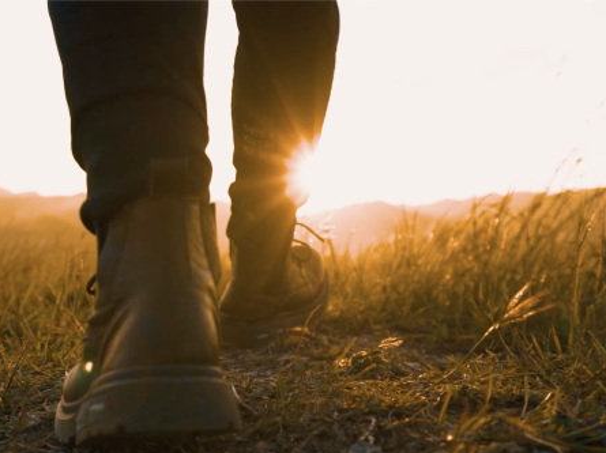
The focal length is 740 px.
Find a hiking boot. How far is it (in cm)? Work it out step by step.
Pixel: (153, 327)
Edges: (136, 441), (177, 161)
Apparent size = sqrt((177 - 136)^2 + (441 - 161)^2) = 283 px
Actual size: about 17.8 cm
Depth = focal length * actual size / apparent size = 740 * 17.8 / 283 = 46.5 cm
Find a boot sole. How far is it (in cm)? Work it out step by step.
Pixel: (150, 407)
Edges: (55, 419), (233, 397)
Apparent size = sqrt((233 - 55)^2 + (419 - 397)^2) = 179 px
Actual size: about 10.6 cm
Depth = focal length * actual size / apparent size = 740 * 10.6 / 179 = 43.8 cm
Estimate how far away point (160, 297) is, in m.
0.46
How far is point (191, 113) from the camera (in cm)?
49.2
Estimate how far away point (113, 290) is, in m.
0.48
